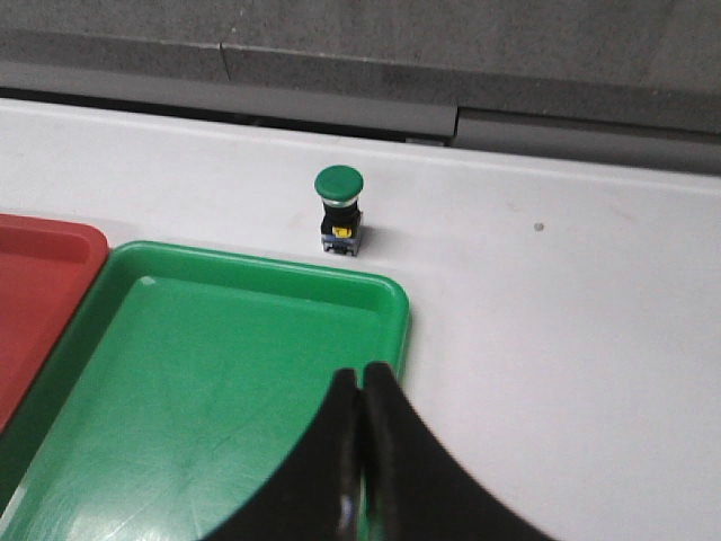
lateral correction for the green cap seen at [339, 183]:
left
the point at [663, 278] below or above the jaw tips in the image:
above
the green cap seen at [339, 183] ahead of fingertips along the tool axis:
32.2 cm
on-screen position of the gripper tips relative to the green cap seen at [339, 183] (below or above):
below
